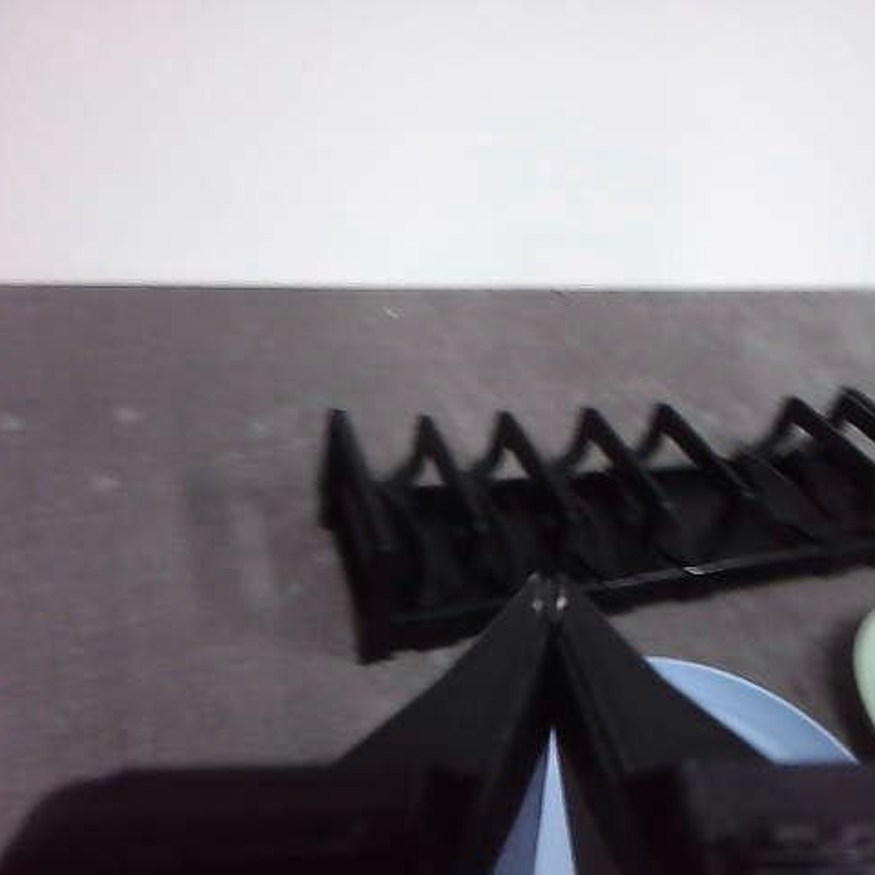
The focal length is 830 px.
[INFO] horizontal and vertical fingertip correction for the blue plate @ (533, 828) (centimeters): 0.2 left / 1.4 down
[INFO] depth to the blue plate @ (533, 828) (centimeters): 10.8
